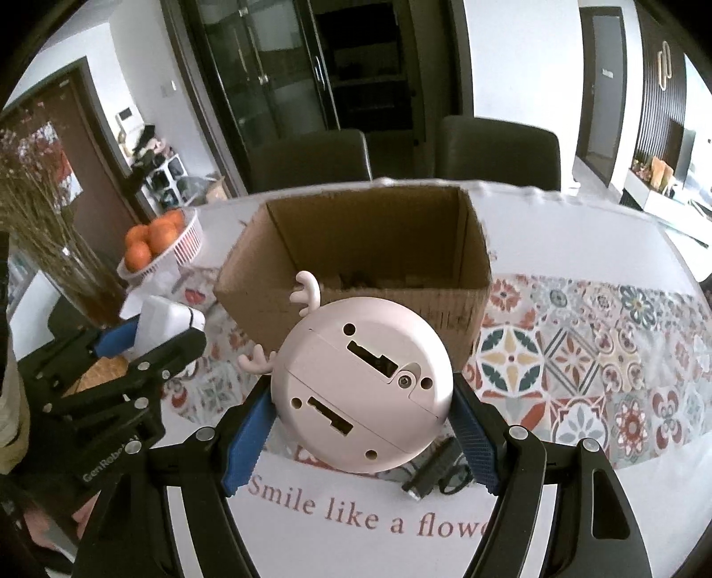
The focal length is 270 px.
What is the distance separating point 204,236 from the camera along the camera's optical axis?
0.606 metres

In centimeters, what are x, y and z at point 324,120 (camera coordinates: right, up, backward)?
(-20.4, 105.0, -128.6)

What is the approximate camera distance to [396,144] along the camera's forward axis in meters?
1.547

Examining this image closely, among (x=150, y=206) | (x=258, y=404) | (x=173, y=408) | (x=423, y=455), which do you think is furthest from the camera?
(x=150, y=206)

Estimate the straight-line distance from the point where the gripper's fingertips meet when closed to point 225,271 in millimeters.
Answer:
182

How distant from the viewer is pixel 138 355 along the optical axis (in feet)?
0.419

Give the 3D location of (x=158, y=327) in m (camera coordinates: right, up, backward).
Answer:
(-0.115, -0.012, -0.125)

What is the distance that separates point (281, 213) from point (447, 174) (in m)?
0.583

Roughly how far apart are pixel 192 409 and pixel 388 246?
34.9 cm

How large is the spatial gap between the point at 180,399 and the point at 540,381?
1.588 feet

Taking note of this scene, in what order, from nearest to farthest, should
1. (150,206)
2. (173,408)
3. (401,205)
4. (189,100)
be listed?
(401,205), (173,408), (189,100), (150,206)

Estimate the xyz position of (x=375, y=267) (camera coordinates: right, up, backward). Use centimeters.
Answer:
(2.0, 5.1, -36.4)

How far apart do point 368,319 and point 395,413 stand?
0.034 metres

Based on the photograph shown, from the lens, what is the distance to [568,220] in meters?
0.423

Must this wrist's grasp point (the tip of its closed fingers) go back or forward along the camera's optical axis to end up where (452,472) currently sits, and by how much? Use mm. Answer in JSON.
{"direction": "forward", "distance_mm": 80}

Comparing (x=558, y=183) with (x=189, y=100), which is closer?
(x=558, y=183)

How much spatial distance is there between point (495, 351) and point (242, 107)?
71.58 inches

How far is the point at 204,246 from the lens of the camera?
1.881 ft

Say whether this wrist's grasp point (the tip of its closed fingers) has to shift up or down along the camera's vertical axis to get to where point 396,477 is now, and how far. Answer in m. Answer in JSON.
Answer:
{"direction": "down", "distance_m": 0.134}

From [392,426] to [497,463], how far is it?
4.0 centimetres

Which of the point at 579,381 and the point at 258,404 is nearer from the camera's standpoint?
the point at 258,404

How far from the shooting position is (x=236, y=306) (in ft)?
0.757

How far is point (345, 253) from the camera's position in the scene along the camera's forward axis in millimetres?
351

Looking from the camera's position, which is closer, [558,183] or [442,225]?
[442,225]

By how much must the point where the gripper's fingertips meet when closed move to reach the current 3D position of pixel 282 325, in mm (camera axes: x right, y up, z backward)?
(-72, 19, -115)

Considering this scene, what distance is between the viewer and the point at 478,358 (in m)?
0.298

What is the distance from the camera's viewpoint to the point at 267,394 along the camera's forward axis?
0.316 ft
